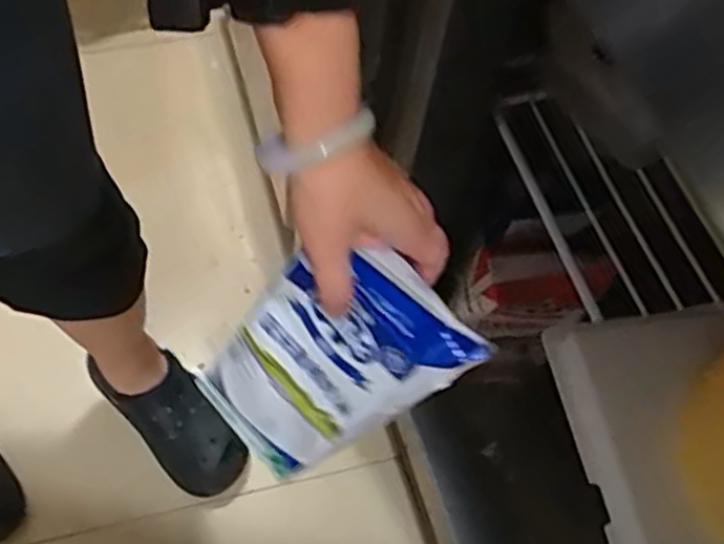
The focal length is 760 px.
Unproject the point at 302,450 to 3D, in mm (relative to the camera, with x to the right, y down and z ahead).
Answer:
(-40, 119, 499)

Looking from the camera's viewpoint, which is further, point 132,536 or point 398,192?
point 132,536

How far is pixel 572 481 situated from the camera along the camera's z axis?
74.3 centimetres

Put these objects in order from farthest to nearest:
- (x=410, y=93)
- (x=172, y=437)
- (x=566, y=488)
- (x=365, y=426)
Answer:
(x=172, y=437), (x=566, y=488), (x=410, y=93), (x=365, y=426)

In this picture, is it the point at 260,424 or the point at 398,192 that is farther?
the point at 260,424

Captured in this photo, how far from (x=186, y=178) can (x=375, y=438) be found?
489 millimetres

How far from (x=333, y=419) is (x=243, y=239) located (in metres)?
0.68

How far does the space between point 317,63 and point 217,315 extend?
730 millimetres

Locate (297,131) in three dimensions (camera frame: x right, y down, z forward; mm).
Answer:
(-33, -70, 386)

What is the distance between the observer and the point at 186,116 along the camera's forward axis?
117.1 cm

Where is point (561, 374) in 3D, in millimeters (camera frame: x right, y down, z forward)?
(128, 67, 499)

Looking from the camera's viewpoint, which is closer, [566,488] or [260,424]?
[260,424]

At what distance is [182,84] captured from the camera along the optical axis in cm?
118.1

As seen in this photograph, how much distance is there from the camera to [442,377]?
1.423 feet

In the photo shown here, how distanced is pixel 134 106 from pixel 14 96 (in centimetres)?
68.5

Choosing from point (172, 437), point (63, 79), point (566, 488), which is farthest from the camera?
point (172, 437)

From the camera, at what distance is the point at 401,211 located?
41.1cm

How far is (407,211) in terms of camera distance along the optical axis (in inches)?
16.26

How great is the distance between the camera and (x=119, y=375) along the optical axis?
82.5 cm

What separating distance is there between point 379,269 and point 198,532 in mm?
618

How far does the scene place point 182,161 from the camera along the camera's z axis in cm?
115.0

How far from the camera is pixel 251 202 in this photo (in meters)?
1.15

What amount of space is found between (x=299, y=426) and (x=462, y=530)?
0.29 meters
